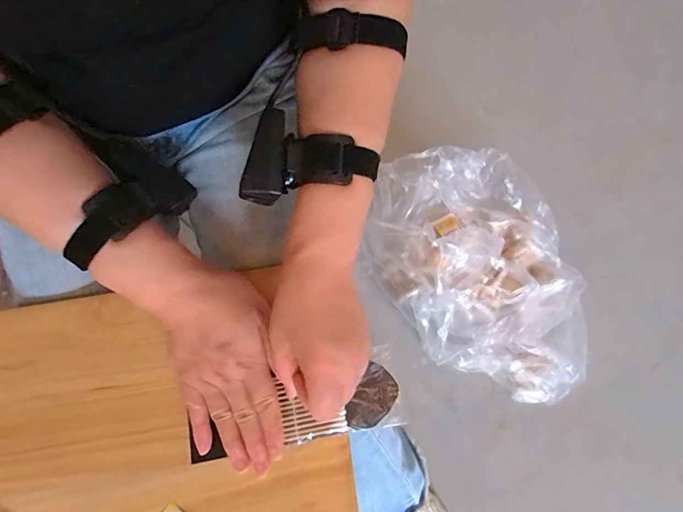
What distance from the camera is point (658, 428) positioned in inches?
31.49

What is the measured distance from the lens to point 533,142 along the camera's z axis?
97.7cm

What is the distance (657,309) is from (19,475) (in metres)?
1.067

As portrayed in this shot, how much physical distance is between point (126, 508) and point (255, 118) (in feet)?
1.157

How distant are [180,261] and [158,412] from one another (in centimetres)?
14.1

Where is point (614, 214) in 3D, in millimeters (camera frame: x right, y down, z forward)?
(607, -93, 929)

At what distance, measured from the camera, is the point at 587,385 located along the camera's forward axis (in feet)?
2.697

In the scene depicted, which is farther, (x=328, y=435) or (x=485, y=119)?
(x=485, y=119)

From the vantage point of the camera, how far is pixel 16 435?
36.6 centimetres

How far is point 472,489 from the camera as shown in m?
0.776

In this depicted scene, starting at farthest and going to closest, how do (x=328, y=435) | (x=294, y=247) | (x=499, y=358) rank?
(x=499, y=358), (x=328, y=435), (x=294, y=247)

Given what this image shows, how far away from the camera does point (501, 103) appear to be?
100.5cm

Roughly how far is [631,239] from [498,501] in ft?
2.003

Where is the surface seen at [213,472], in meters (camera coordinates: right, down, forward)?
(-0.107, 0.182, 0.351)

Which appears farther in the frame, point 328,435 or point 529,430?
point 529,430

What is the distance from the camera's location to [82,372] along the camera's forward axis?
1.244ft

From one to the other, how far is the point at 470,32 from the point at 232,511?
106.3 cm

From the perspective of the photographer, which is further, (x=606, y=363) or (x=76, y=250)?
(x=606, y=363)

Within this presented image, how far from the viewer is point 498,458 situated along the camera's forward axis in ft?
2.615

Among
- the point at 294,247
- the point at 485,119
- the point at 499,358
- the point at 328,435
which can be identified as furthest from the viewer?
the point at 485,119

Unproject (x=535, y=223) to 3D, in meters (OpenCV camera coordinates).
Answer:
(0.382, -0.065, 0.826)

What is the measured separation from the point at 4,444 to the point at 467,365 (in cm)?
68.2

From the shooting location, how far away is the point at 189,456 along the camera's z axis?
35.7 cm
